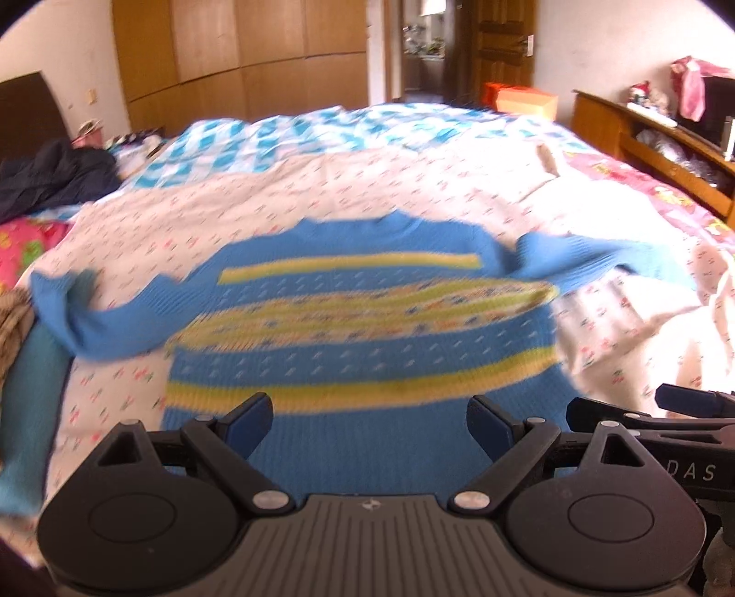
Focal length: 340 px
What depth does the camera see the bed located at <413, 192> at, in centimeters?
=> Around 49.6 cm.
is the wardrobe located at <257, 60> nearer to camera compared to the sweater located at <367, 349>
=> No.
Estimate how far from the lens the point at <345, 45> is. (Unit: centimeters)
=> Approximately 167.6 cm.
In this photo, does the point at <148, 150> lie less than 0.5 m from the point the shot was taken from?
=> No.
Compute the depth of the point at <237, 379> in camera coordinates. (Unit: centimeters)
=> About 25.1 cm.
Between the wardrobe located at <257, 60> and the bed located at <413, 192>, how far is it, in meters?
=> approx 1.956 m
